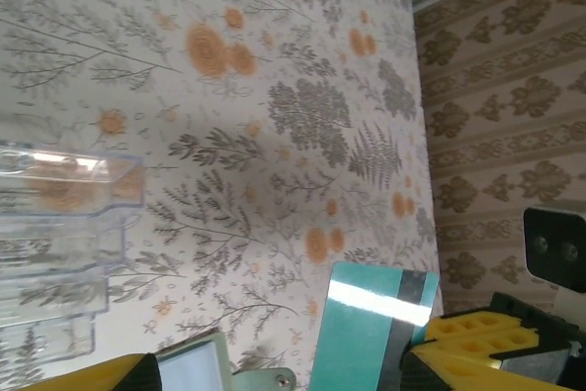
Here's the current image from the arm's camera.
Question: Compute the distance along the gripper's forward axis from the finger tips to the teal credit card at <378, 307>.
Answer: 7.8 cm

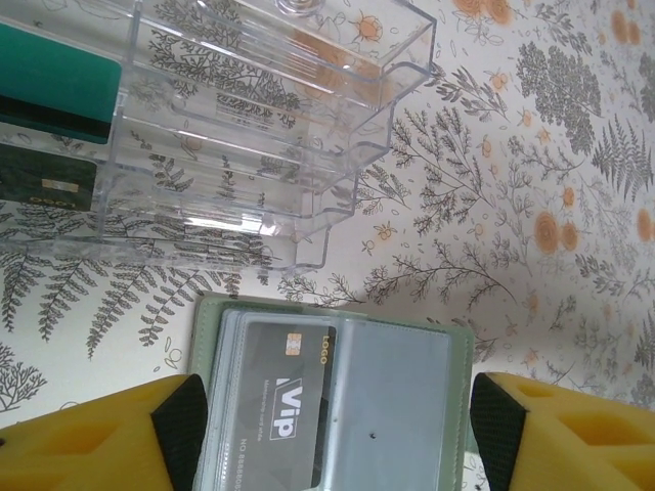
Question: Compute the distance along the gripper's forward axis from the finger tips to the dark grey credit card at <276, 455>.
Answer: 6.8 cm

